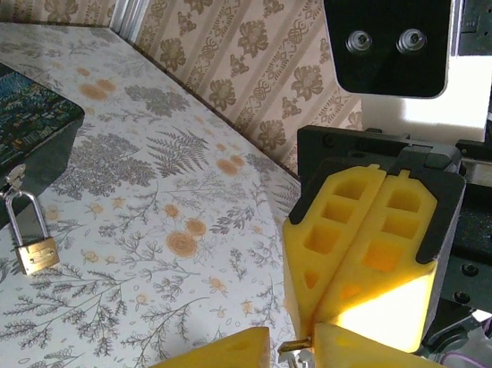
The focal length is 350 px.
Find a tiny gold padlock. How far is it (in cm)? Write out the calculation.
Position in the image: (39, 255)
Edge pixels: (16, 190), (42, 268)
Apparent size = √((42 − 16)² + (268 − 190)²) = 82 px
Physical size ≈ 7.2 cm
Distance = focal length × physical size ÷ apparent size = 350 × 7.2 ÷ 82 = 30.7 cm
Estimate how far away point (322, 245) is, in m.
0.115
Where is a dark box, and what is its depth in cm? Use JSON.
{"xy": [39, 122], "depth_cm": 32.3}
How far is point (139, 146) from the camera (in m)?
0.521
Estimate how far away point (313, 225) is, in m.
0.116
